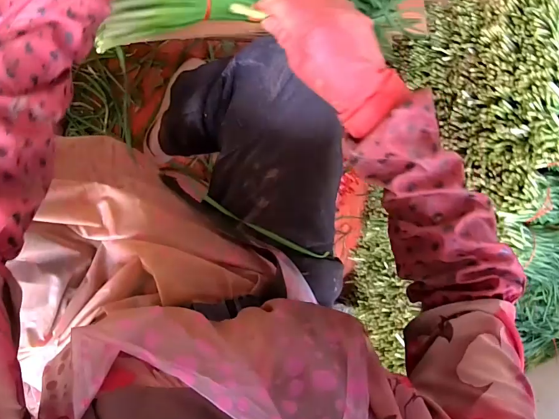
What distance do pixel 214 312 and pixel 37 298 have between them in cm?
18.8

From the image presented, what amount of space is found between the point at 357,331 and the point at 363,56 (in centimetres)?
22.1

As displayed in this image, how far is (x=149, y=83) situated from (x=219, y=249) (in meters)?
0.470

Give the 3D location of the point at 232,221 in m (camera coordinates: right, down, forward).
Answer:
(-0.057, 0.015, 0.461)

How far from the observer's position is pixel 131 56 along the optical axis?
654 millimetres

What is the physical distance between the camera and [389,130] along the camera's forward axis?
28.1 centimetres

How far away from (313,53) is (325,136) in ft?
0.423

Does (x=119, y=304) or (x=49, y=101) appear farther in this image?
(x=119, y=304)

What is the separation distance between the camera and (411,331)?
340 millimetres

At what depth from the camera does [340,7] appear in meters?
0.289

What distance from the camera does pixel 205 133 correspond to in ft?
1.643

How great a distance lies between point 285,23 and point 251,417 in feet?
0.940

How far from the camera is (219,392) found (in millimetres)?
180

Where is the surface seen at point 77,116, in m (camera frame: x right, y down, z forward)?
(-0.386, -0.171, 0.641)

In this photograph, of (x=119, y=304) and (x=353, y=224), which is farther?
(x=353, y=224)

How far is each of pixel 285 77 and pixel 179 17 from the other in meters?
0.145

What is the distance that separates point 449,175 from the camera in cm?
30.5

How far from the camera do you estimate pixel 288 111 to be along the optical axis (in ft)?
1.269

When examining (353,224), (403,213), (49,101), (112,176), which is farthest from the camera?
(353,224)

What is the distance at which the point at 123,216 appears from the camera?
38.0 centimetres

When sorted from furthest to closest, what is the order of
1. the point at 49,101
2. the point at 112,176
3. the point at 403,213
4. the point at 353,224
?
the point at 353,224, the point at 112,176, the point at 403,213, the point at 49,101

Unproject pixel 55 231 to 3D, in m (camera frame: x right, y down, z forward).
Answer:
(-0.229, 0.029, 0.346)

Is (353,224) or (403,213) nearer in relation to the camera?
(403,213)
